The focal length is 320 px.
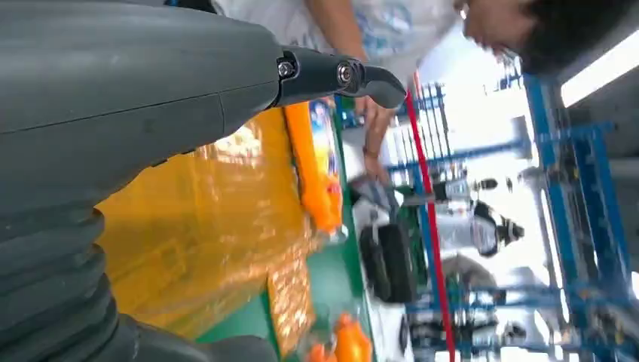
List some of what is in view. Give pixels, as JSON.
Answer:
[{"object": "sheet", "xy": [195, 234]}]

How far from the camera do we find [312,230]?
619mm

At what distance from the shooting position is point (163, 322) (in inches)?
11.71
